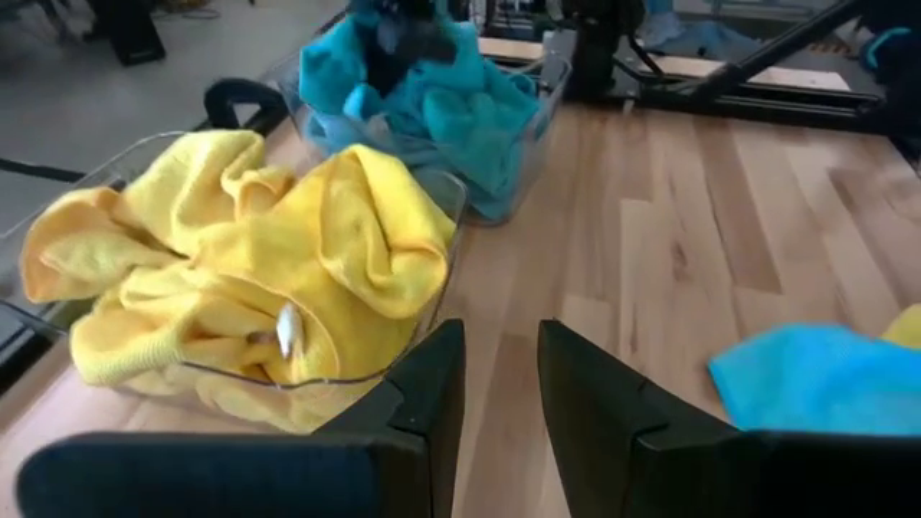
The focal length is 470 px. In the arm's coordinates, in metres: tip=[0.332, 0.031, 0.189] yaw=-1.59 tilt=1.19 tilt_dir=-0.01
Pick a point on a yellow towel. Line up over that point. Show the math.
Yellow towel: at (225, 239)
Where the gripper would land: below the picture
Gap right in the picture: about -0.125 m
Gap up in the picture: about 0.104 m
Picture right, in the arm's axes = (cos(yaw), sin(yaw)) = (cos(-1.59), sin(-1.59)) = (-0.019, -1.000)
Picture up, in the arm's axes = (-sin(yaw), cos(yaw)) = (1.000, -0.019)
Move = gap right * picture right + gap up * picture up = -0.125 * (-0.019, -1.000) + 0.104 * (1.000, -0.019) = (0.106, 0.123) m
Target = tip + move = (0.332, 0.031) + (0.106, 0.123) = (0.438, 0.154) m
Length of the move = sqrt(0.106^2 + 0.123^2) = 0.162 m
Lined up before moving (within 0.02 m)? 0.162 >= 0.02, so no
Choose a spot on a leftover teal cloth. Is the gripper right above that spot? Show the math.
Leftover teal cloth: at (810, 379)
Where the gripper would land: below the picture
Gap right in the picture: about 0.213 m
Gap up in the picture: about 0.106 m
Picture right, in the arm's axes = (cos(yaw), sin(yaw)) = (cos(-1.59), sin(-1.59)) = (-0.019, -1.000)
Picture up, in the arm's axes = (-sin(yaw), cos(yaw)) = (1.000, -0.019)
Move = gap right * picture right + gap up * picture up = 0.213 * (-0.019, -1.000) + 0.106 * (1.000, -0.019) = (0.102, -0.215) m
Target = tip + move = (0.332, 0.031) + (0.102, -0.215) = (0.434, -0.184) m
Length of the move = sqrt(0.102^2 + (-0.215)^2) = 0.238 m
Lined up (within 0.02 m)? 0.238 >= 0.02, so no
